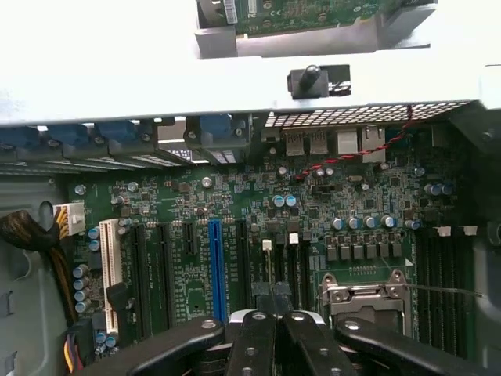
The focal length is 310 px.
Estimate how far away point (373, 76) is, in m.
0.095
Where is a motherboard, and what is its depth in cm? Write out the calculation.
Location: (200, 240)
Edge pixels: (75, 259), (432, 243)
Apparent span = √((432 − 75)² + (259 − 243)²) = 357 px
Actual span ≈ 28.7 cm
Depth = focal length × actual span ÷ apparent span = 310 × 28.7 ÷ 357 = 24.9 cm
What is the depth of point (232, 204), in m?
0.247
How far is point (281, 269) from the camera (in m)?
0.247
